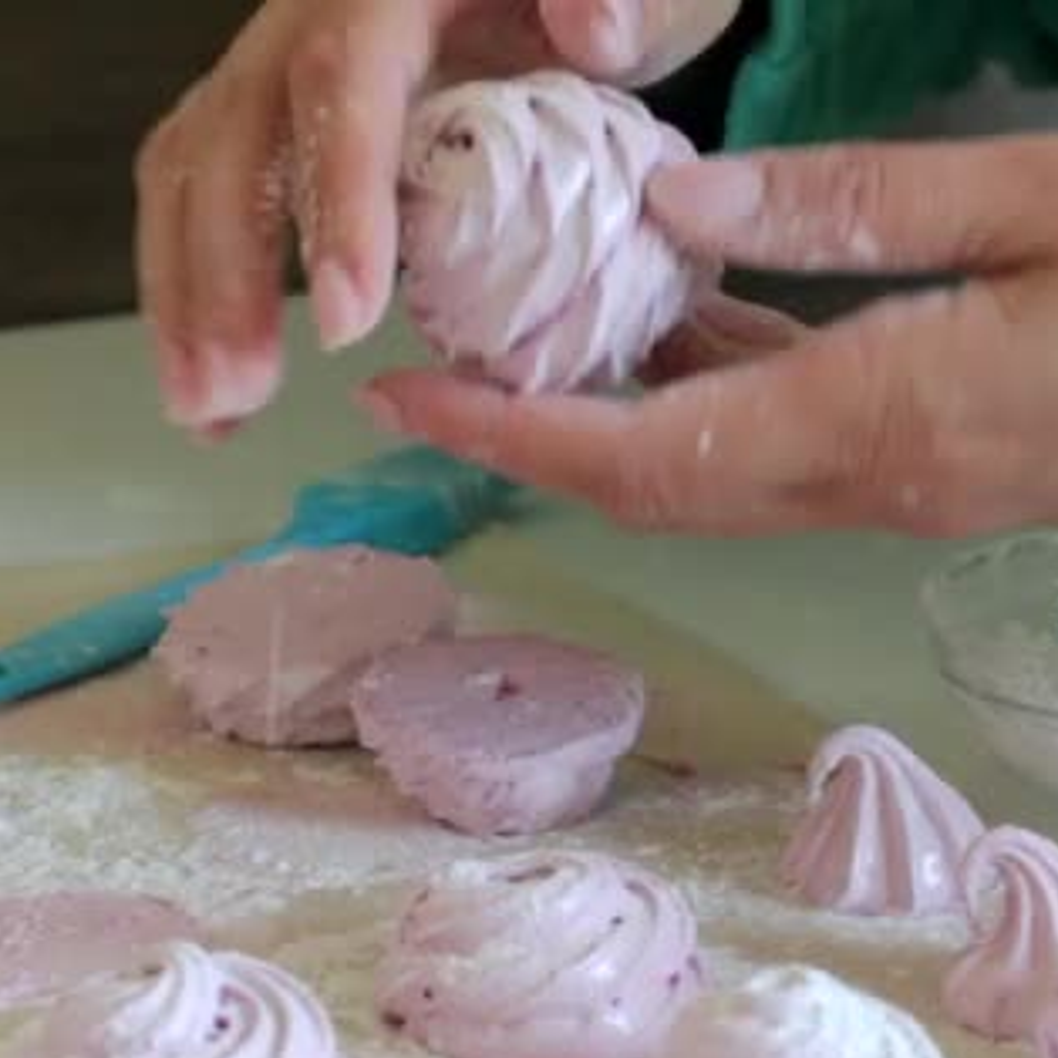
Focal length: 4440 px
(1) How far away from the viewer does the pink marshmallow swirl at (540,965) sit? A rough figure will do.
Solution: roughly 73 cm
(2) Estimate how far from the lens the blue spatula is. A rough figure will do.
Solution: roughly 95 cm
